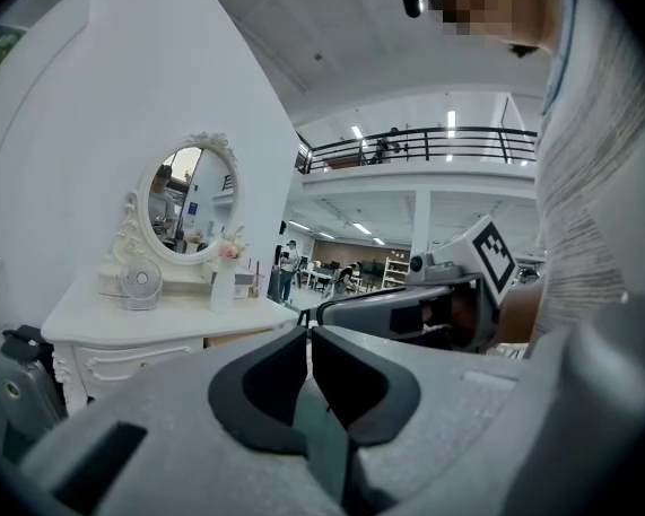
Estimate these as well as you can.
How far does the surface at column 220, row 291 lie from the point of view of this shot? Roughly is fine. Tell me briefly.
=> The surface at column 220, row 291 is at a depth of 0.63 m.
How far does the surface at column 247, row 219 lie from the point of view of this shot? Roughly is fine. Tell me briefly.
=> The surface at column 247, row 219 is at a depth of 0.97 m.
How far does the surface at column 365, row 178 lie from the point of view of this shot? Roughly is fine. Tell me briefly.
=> The surface at column 365, row 178 is at a depth of 2.95 m.
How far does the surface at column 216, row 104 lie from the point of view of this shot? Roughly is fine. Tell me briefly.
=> The surface at column 216, row 104 is at a depth of 0.60 m.
